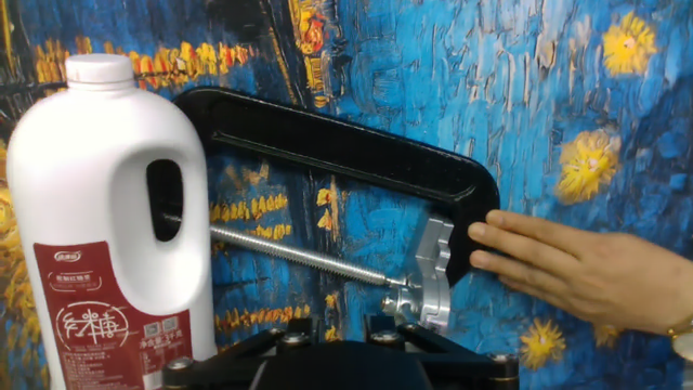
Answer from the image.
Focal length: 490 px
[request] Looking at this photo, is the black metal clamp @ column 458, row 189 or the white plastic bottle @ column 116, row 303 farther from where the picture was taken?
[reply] black metal clamp
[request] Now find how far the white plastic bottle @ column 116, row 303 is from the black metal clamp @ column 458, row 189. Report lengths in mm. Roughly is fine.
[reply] 274
